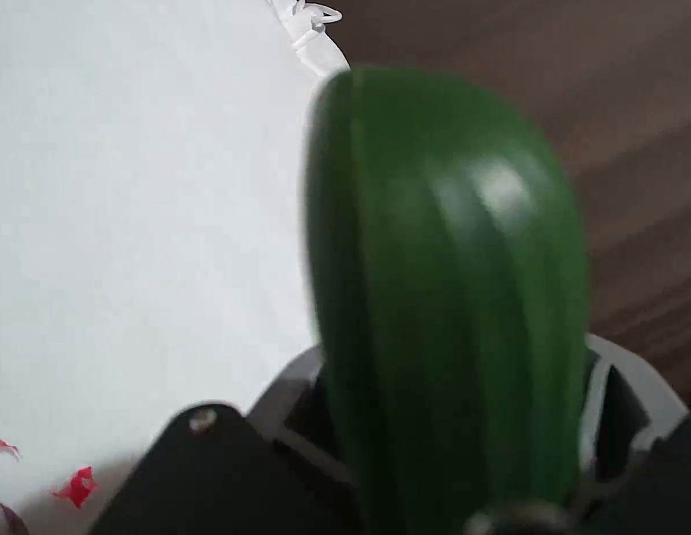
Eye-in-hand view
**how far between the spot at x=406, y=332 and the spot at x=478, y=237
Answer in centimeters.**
1.4 centimeters.

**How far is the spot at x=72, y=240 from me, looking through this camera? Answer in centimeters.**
16.8 centimeters.

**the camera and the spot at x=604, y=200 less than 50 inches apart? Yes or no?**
Yes.

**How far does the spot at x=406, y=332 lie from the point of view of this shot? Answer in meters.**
0.069 meters.

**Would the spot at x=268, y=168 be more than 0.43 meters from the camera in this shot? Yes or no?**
No.

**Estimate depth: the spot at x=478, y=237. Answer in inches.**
2.6 inches.

